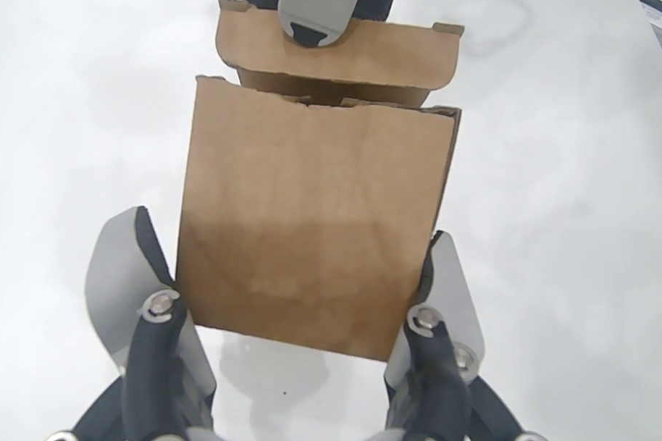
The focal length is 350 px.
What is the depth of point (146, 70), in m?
0.23
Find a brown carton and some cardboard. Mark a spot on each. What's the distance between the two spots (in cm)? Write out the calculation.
Brown carton: pixel (308, 206), depth ≈ 10.5 cm
Cardboard: pixel (376, 60), depth ≈ 9.9 cm
Gap across the image ≈ 4.6 cm
Depth gap = 10.5 − 9.9 = 0.6 cm
Total distance = √(gap across the image² + depth gap²) = √(4.6² + 0.6²) = 4.6 cm
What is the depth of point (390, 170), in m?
0.10
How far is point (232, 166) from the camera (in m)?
0.10
